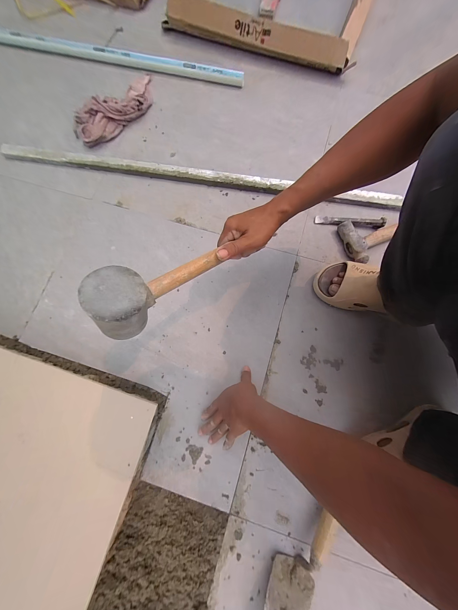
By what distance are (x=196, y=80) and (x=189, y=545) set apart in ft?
3.97

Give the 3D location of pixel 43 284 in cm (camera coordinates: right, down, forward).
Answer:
(-47.4, -5.2, 53.3)

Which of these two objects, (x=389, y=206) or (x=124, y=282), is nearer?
(x=124, y=282)

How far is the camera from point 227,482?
0.44 m

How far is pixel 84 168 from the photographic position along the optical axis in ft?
1.92

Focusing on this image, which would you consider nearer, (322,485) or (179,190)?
(322,485)

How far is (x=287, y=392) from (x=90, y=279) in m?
0.44

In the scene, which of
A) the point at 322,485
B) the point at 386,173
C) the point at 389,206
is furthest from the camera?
the point at 389,206

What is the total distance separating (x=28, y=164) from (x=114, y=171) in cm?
25.2

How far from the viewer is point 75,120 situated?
0.58m

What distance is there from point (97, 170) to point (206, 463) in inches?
31.36

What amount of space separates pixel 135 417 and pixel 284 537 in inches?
15.18

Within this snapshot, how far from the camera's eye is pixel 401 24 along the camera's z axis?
1.02 m

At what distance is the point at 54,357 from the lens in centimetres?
49.8

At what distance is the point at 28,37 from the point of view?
0.62 meters

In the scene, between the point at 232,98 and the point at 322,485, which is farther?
the point at 232,98

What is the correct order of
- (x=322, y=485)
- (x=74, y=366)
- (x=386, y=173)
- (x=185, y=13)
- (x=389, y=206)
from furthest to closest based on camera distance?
(x=185, y=13)
(x=389, y=206)
(x=74, y=366)
(x=386, y=173)
(x=322, y=485)

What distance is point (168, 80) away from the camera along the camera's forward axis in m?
0.66

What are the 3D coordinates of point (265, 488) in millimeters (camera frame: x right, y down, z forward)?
(76, 383, 436)

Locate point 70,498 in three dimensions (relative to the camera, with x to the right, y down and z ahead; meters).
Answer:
(-0.266, 0.326, 0.351)

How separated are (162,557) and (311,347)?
52.4cm

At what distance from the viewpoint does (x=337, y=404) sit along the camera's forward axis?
469mm

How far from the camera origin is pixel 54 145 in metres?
0.62
